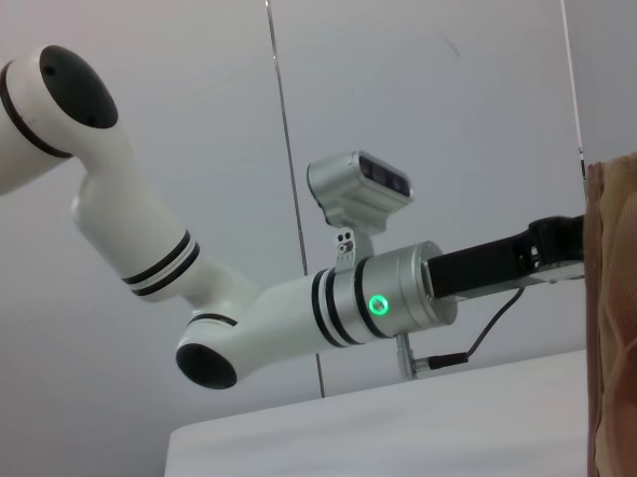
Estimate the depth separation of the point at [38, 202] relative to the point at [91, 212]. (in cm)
My estimate is 32.5cm.
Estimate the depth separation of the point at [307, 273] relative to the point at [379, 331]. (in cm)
My estimate is 36.9cm.
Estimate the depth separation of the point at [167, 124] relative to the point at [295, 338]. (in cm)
My estimate is 31.4cm.
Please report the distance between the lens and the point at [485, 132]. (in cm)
Looks like 87.7cm.
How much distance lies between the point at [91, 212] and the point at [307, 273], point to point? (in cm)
Somewhere around 39.7cm.
